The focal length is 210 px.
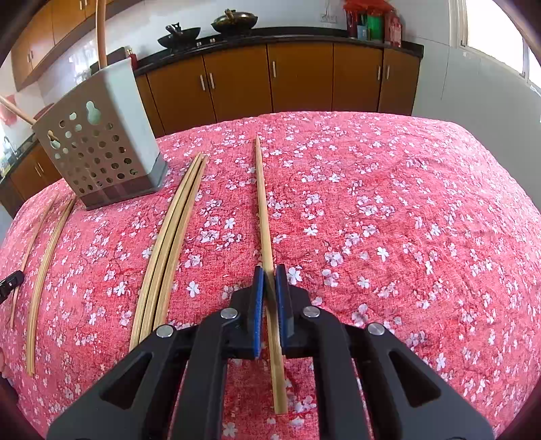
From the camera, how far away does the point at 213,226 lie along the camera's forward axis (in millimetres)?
162

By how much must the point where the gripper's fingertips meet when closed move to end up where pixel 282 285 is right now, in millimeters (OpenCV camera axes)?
(5, -4, -30)

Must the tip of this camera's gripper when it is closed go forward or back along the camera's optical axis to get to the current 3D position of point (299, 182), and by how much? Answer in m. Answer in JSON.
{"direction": "forward", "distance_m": 0.061}

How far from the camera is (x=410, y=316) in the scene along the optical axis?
9.9 centimetres

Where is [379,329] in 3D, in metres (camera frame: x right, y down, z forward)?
(0.042, 0.042, 0.063)

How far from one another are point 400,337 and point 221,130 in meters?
0.310

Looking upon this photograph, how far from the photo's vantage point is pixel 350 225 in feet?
0.497

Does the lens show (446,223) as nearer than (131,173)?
Yes

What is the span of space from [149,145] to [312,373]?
9.56 inches

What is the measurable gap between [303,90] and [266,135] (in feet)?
3.924

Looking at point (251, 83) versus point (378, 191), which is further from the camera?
point (251, 83)

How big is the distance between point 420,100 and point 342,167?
1697 mm

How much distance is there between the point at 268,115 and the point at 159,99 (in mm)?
1206

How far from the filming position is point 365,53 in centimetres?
94.4

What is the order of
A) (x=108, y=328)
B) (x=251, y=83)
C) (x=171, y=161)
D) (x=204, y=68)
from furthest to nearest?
1. (x=251, y=83)
2. (x=204, y=68)
3. (x=171, y=161)
4. (x=108, y=328)

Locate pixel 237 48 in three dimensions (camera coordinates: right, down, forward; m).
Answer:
(-0.191, -1.003, 0.905)

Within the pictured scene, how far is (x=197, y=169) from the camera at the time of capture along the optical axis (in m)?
0.213

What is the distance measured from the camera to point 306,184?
187 millimetres

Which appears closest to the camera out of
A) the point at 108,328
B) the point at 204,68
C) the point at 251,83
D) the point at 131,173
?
the point at 108,328

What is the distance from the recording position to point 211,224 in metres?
0.164

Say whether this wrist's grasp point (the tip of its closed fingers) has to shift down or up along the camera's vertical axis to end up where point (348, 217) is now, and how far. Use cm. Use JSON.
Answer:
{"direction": "up", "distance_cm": 3.8}

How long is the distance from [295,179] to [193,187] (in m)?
0.098

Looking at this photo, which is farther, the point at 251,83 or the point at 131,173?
the point at 251,83

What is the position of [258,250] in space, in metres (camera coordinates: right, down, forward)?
(-0.008, 0.021, 0.144)

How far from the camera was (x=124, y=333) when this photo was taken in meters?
0.104

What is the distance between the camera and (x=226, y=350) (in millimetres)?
64

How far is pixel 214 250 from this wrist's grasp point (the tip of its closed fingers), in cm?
4.7
